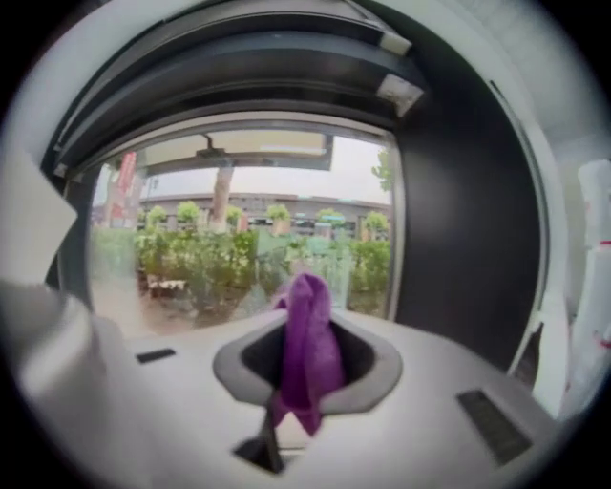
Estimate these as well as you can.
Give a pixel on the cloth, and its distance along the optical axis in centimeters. (305, 349), 7.6 centimetres
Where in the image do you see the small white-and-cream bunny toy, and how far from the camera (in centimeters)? I can't spot any small white-and-cream bunny toy.
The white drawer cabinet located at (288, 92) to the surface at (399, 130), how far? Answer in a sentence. There isn't a white drawer cabinet in this view.
